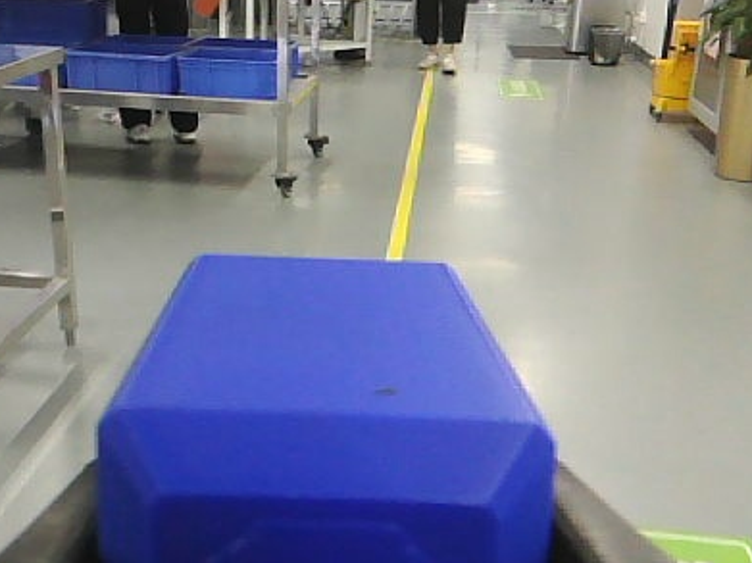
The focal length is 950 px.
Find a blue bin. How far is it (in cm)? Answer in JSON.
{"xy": [358, 471], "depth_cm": 8.4}
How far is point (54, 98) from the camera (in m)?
2.300
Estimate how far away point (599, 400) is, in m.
2.310
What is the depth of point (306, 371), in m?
0.101
